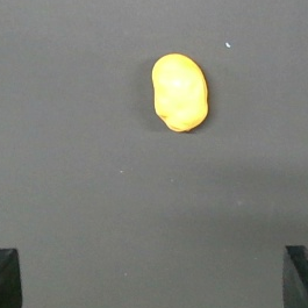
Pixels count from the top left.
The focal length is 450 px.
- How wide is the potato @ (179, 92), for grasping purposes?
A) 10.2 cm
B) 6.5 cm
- B
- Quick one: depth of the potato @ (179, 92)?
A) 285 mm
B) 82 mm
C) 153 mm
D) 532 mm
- D
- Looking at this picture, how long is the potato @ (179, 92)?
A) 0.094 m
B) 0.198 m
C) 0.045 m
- A
